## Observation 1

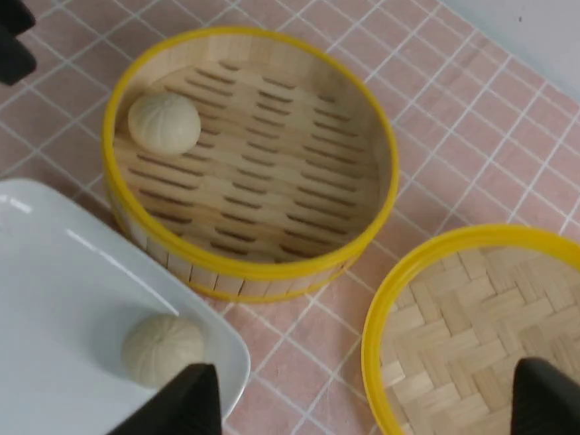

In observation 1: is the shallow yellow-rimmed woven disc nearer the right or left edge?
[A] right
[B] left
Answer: A
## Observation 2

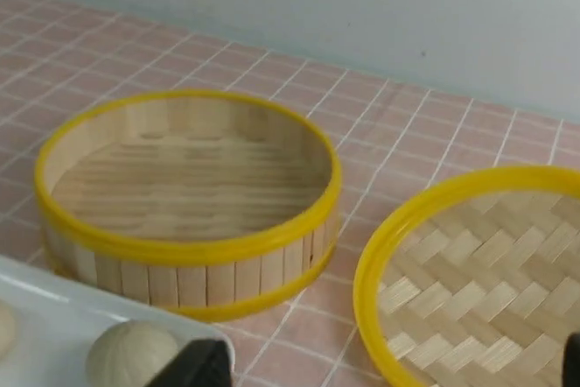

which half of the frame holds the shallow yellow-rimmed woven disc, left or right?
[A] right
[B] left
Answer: A
